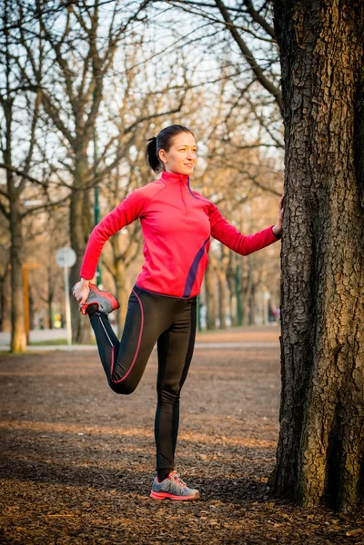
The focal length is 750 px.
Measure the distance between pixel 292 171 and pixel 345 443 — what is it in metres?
1.49

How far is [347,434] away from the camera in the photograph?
387cm

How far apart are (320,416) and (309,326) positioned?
0.49 m

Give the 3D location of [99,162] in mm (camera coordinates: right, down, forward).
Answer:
(-2086, -2801, 19109)

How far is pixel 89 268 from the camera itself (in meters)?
4.23

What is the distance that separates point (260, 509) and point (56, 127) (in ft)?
46.8

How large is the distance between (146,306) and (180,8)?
456 cm

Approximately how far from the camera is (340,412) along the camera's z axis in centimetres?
392

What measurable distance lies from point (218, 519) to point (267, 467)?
1.45 m

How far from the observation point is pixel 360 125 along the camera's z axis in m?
4.01

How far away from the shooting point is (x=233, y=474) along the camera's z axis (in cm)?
493

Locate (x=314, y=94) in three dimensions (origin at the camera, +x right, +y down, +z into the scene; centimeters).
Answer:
(71, -96, 406)

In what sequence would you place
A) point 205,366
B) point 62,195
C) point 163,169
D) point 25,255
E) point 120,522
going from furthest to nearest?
point 25,255 → point 62,195 → point 205,366 → point 163,169 → point 120,522

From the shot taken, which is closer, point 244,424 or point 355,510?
point 355,510

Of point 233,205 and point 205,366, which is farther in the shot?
point 233,205

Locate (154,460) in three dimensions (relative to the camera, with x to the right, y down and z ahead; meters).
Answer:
(-0.20, 1.39, 5.55)

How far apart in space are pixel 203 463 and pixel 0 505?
5.88 ft

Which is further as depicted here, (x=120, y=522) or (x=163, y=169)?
(x=163, y=169)

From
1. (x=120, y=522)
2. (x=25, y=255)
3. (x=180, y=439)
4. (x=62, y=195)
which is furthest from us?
(x=25, y=255)

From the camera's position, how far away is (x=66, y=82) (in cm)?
1502

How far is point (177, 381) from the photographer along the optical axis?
4324mm

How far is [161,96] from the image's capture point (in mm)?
22797

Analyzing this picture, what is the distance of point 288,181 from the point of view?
422 centimetres
